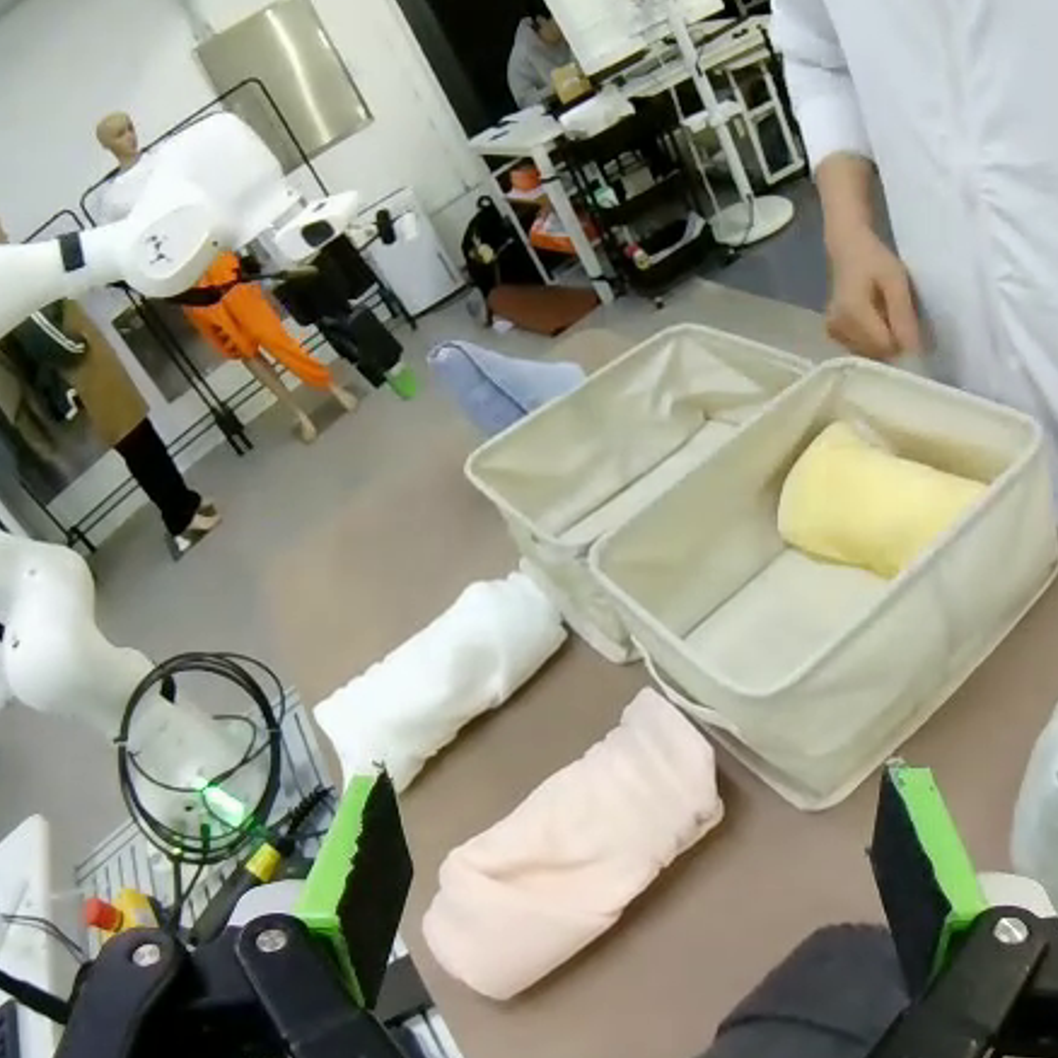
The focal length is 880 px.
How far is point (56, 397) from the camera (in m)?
3.321
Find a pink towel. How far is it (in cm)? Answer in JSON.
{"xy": [547, 880], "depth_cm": 53.2}
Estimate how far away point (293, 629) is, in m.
0.987
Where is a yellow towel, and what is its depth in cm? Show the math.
Position in the image: (858, 506)
Opposite edges: (849, 563), (896, 457)
Apparent size = √((896 - 849)² + (563 - 457)²) = 116 px
True size ≈ 9.1 cm
Distance = focal length × true size / apparent size = 880 × 9.1 / 116 = 69.0 cm
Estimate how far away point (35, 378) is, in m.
3.310
